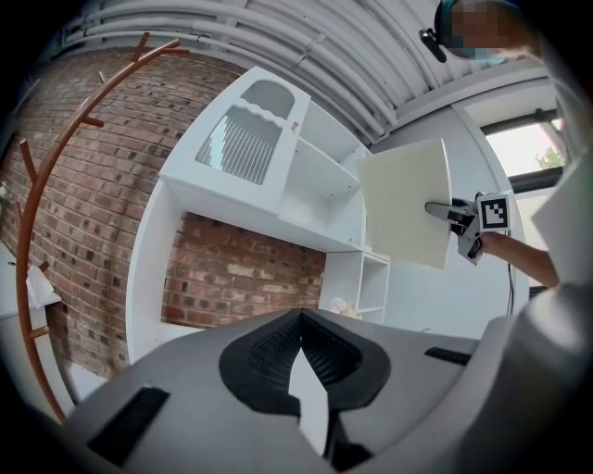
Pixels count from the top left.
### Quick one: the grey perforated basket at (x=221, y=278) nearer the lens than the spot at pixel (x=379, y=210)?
No grey perforated basket in view.

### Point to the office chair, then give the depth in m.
No office chair visible.

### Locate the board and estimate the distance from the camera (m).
(x=403, y=208), 0.31 m

